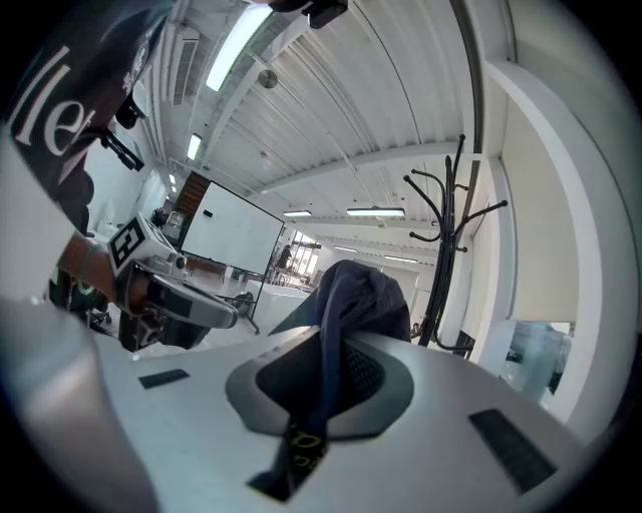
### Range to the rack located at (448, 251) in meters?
0.41

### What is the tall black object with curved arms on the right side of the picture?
A coat rack

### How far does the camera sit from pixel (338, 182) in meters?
2.76

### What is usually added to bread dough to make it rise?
Yeast

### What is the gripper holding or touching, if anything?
It seems to be holding a dark blue piece of fabric.

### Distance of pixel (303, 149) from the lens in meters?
2.22

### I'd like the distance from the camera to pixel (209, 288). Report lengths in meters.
2.99

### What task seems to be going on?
Handling a dark cloth item, possibly to hang it up

